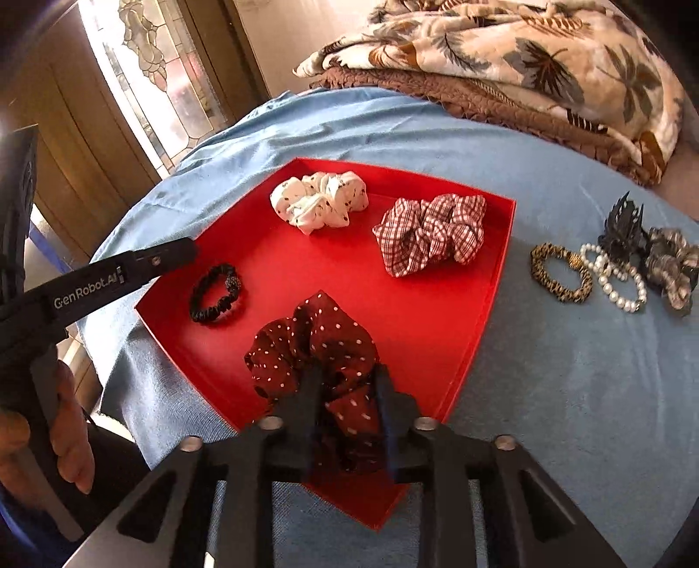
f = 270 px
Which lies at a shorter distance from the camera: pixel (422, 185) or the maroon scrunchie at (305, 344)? The maroon scrunchie at (305, 344)
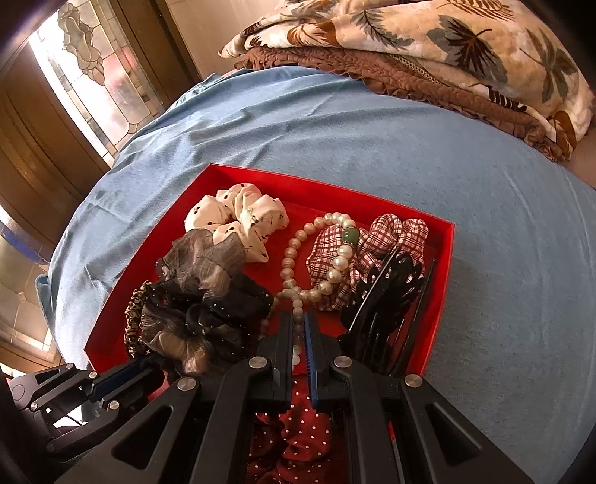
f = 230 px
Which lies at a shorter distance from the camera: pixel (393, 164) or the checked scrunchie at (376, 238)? The checked scrunchie at (376, 238)
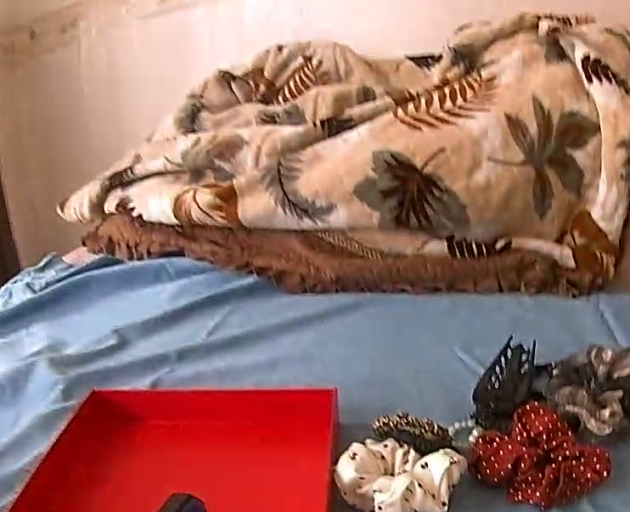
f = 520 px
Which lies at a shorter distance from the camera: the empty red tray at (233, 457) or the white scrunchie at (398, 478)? The white scrunchie
